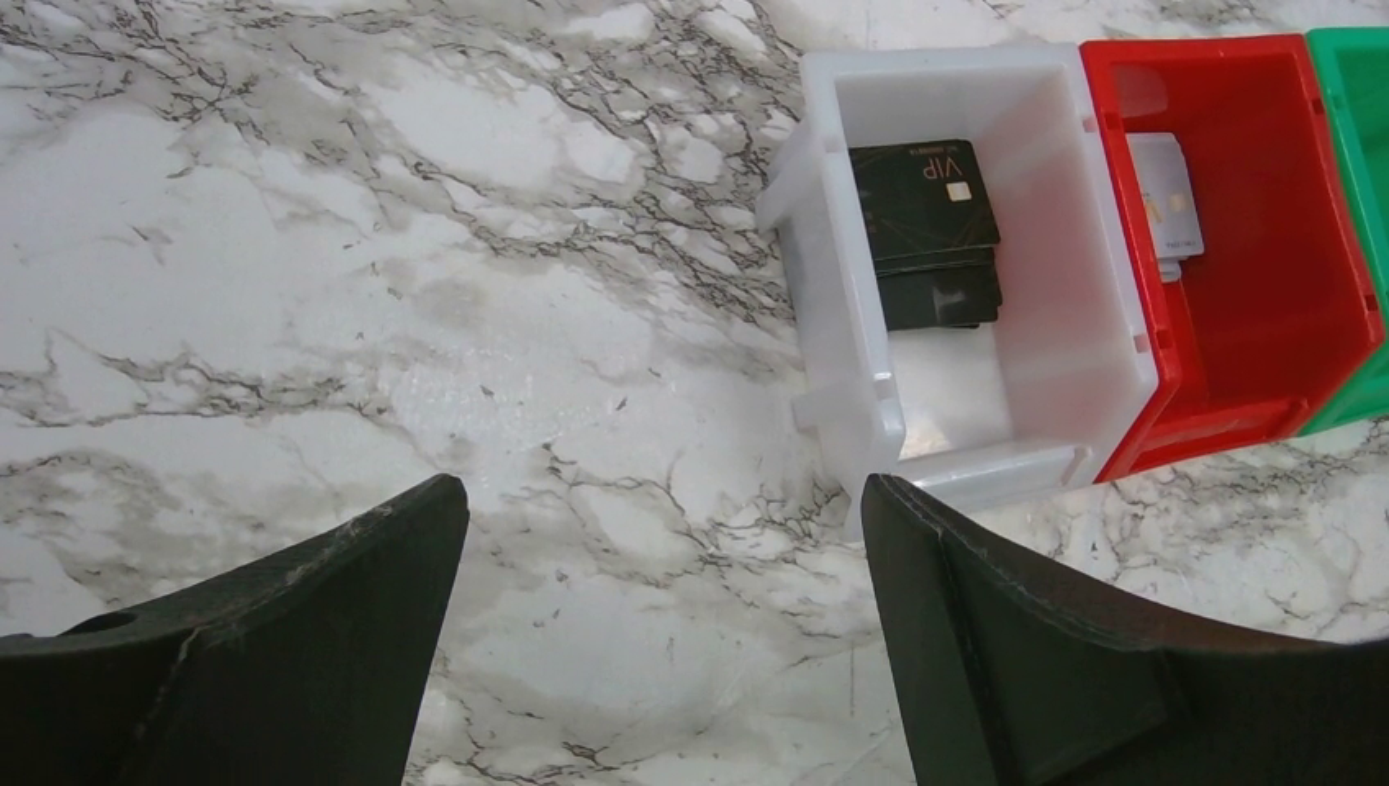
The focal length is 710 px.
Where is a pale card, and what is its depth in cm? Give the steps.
Position in the image: (1167, 197)
Edges: (1151, 132), (1183, 258)
Size in pixels = √((1183 - 1151)² + (258 - 132)²) = 130 px
Physical size ≈ 6.6 cm
Depth = focal length × physical size / size in pixels = 710 × 6.6 / 130 = 36.0 cm
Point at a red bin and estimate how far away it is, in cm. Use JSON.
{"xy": [1262, 328], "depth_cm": 33.8}
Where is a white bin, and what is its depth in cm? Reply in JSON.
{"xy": [852, 410], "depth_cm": 26.2}
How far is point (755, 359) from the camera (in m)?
0.317
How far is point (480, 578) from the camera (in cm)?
28.1
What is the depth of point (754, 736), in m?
0.298
